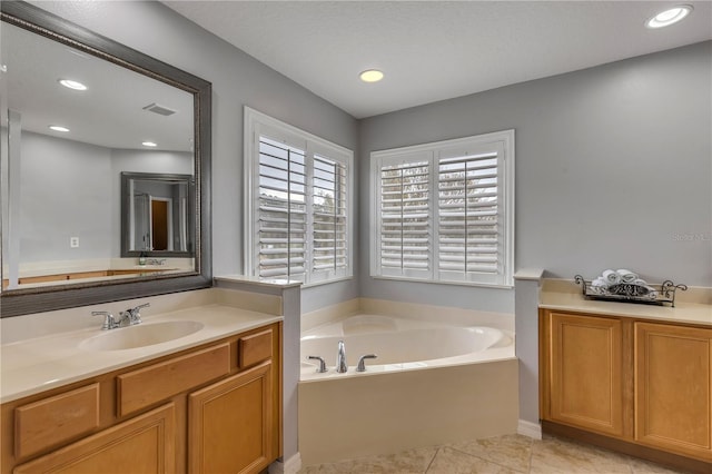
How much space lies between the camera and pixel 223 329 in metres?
1.57

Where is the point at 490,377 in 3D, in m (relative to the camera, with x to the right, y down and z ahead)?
(0.86, 0.90, 2.16)

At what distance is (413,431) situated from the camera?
2059 mm

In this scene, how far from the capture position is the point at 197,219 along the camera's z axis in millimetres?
2004

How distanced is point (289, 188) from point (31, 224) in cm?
155

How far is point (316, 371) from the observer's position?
2047 millimetres

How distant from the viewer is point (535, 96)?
2697 millimetres

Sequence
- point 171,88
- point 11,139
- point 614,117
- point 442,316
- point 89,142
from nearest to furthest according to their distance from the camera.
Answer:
point 11,139, point 89,142, point 171,88, point 614,117, point 442,316

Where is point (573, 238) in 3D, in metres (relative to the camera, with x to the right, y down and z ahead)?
(1.66, 0.01, 2.56)

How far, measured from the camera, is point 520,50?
2271 mm

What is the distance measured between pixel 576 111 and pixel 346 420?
273 cm

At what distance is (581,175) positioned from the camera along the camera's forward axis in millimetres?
2535

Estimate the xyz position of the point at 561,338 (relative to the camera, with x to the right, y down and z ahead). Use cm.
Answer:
(130, 64, 213)

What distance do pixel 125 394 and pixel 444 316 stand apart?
8.12ft

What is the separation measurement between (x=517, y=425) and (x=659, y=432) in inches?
28.7

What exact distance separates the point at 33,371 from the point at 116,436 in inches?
13.5

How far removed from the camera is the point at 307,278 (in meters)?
2.84

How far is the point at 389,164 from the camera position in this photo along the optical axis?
3348 mm

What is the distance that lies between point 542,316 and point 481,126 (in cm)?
164

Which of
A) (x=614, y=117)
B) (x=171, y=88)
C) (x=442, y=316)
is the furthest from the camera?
(x=442, y=316)

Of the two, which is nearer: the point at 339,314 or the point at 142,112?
the point at 142,112

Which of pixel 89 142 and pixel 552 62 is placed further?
pixel 552 62

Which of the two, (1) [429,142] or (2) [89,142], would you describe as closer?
(2) [89,142]
